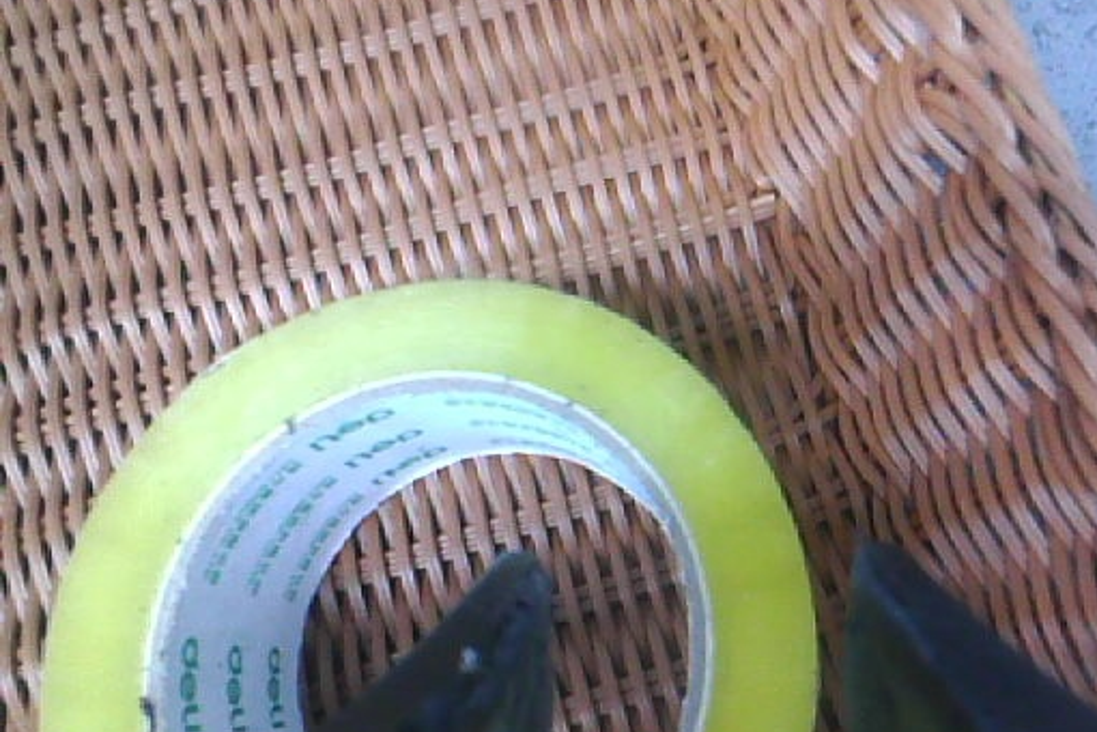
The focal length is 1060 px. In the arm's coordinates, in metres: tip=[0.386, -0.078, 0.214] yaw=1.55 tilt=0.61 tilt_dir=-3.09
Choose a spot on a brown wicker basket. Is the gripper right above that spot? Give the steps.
Brown wicker basket: at (753, 123)
Going straight down, the gripper lands at: (689, 668)
Gap right in the picture ~ 0.010 m
Gap up in the picture ~ 0.108 m
Picture right, in the arm's axes = (cos(yaw), sin(yaw)) = (cos(1.55), sin(1.55)) = (0.021, 1.000)
Picture up, in the arm's axes = (-sin(yaw), cos(yaw)) = (-1.000, 0.021)
Move = gap right * picture right + gap up * picture up = 0.010 * (0.021, 1.000) + 0.108 * (-1.000, 0.021) = (-0.108, 0.012) m
Goal = tip + move = (0.386, -0.078) + (-0.108, 0.012) = (0.278, -0.066) m
Length of the move = sqrt((-0.108)**2 + 0.012**2) = 0.109 m
Lined up (within 0.02 m)? 0.109 >= 0.02, so no
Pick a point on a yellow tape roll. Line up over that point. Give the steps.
Yellow tape roll: at (211, 535)
Going straight down, the gripper lands at: (689, 668)
Gap right in the picture ~ -0.071 m
Gap up in the picture ~ 0.017 m
Picture right, in the arm's axes = (cos(yaw), sin(yaw)) = (cos(1.55), sin(1.55)) = (0.021, 1.000)
Picture up, in the arm's axes = (-sin(yaw), cos(yaw)) = (-1.000, 0.021)
Move = gap right * picture right + gap up * picture up = -0.071 * (0.021, 1.000) + 0.017 * (-1.000, 0.021) = (-0.018, -0.071) m
Goal = tip + move = (0.386, -0.078) + (-0.018, -0.071) = (0.368, -0.149) m
Length of the move = sqrt((-0.018)**2 + (-0.071)**2) = 0.073 m
Lined up before the move (within 0.02 m)? 0.073 >= 0.02, so no
